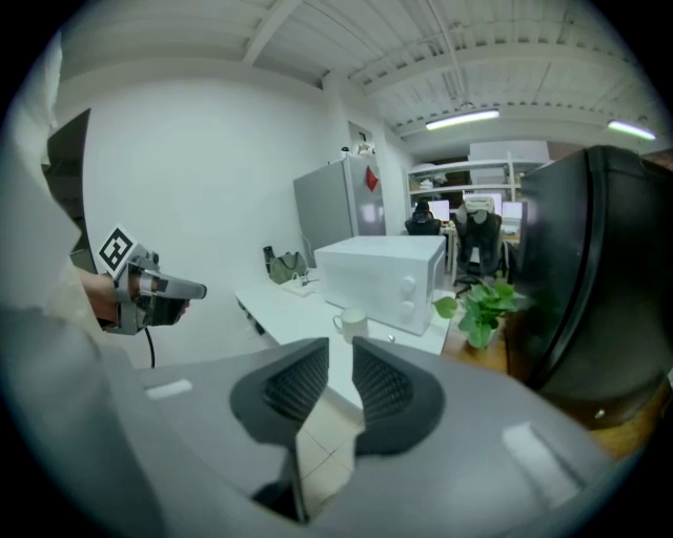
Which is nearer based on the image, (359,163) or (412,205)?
(359,163)

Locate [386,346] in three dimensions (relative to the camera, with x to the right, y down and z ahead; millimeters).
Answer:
(31, 53, 94)

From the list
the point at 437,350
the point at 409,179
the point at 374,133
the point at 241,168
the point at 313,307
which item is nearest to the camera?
the point at 437,350

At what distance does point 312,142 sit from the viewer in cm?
131.5

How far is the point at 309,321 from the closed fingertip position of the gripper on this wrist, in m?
0.55

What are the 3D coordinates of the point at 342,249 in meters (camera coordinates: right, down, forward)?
(0.015, -0.057, 0.600)

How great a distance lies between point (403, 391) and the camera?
6.3 centimetres

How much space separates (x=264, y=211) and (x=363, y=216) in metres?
0.74

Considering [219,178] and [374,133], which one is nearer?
[219,178]

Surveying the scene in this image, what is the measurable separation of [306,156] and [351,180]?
29.23 inches

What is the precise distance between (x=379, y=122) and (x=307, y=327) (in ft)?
8.86

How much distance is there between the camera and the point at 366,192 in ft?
3.42

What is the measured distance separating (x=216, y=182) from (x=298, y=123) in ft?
3.10

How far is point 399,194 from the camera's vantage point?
2813 millimetres

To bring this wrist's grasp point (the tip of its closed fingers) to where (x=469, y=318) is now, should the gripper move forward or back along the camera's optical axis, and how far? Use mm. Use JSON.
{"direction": "forward", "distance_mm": 175}

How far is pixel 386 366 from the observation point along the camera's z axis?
0.08 meters

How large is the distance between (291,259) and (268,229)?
33.4 centimetres

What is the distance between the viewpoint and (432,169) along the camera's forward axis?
2.63m

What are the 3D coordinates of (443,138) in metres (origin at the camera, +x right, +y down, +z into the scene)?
(2.279, -2.745, 2.517)

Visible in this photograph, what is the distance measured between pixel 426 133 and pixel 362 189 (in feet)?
11.44

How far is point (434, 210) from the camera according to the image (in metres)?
2.39

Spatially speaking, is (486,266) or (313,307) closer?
(313,307)

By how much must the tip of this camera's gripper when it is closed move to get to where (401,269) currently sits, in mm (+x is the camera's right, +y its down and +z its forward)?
(178, -39, 308)

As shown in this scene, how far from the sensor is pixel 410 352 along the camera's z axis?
0.271 feet

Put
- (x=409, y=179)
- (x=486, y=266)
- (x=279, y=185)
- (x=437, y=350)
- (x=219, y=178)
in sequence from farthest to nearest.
1. (x=409, y=179)
2. (x=486, y=266)
3. (x=279, y=185)
4. (x=219, y=178)
5. (x=437, y=350)

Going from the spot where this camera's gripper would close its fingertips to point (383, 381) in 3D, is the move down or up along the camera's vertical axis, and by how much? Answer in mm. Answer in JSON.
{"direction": "down", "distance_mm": 18}

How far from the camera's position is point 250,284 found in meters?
1.10
